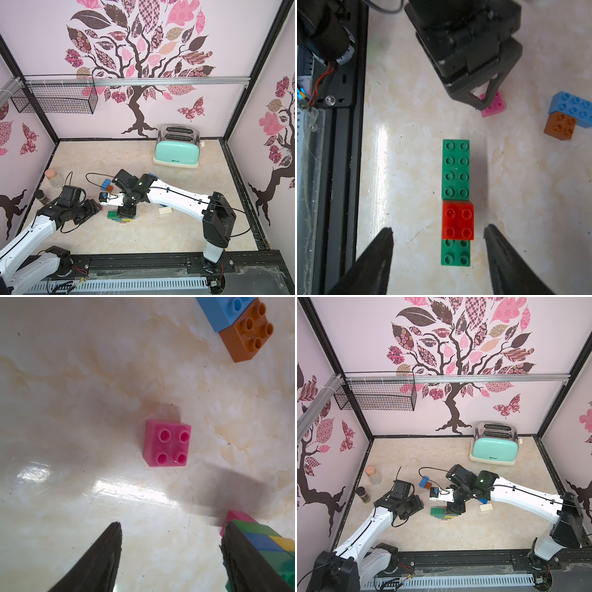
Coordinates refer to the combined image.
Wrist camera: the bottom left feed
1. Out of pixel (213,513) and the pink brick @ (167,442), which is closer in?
The pink brick @ (167,442)
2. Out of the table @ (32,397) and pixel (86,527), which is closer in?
The table @ (32,397)
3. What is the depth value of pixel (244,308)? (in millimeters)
114 millimeters
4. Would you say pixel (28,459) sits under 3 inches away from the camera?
Nope
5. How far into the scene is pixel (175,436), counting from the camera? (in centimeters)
12.2 centimeters
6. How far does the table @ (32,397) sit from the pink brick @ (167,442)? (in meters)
0.089 meters
